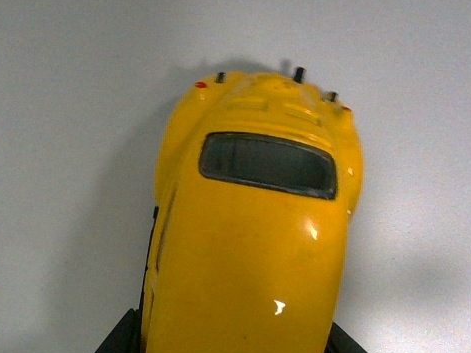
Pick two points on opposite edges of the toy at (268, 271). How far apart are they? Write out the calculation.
Real span ~ 3.6 cm
Edge pixels: (148, 260), (341, 278)
Span in the image = sqrt((341 - 148)**2 + (278 - 260)**2) = 194 px
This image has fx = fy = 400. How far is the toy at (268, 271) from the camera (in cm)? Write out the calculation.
Distance = focal length * real span / span in the image = 400 * 3.6 / 194 = 7.4 cm
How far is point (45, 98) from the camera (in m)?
0.108
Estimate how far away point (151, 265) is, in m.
0.077
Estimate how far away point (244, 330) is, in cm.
7.1
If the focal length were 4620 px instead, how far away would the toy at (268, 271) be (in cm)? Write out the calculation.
Distance = focal length * real span / span in the image = 4620 * 3.6 / 194 = 85.7 cm
